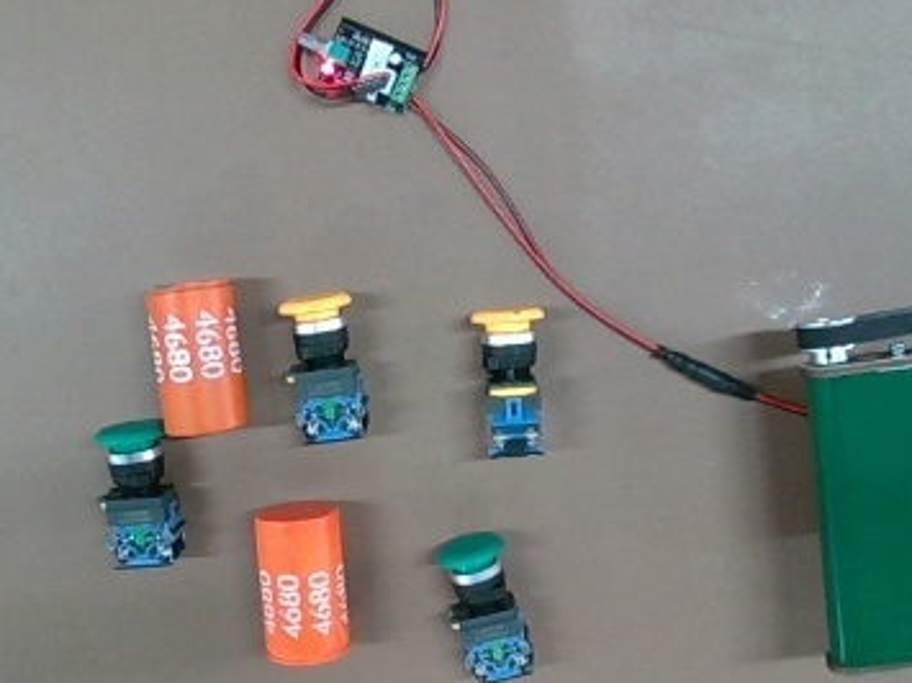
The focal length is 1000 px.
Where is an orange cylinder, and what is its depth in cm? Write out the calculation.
Location: (193, 314)
Edges: (188, 282), (207, 432)
Size in pixels = √((207 − 188)² + (432 − 282)²) = 151 px
True size ≈ 7.9 cm
Depth = focal length × true size / size in pixels = 1000 × 7.9 / 151 = 52.3 cm
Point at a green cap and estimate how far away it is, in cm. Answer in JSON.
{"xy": [468, 553], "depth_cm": 54.2}
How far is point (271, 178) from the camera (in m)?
0.54
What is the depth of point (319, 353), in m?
0.53
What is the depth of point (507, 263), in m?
0.55
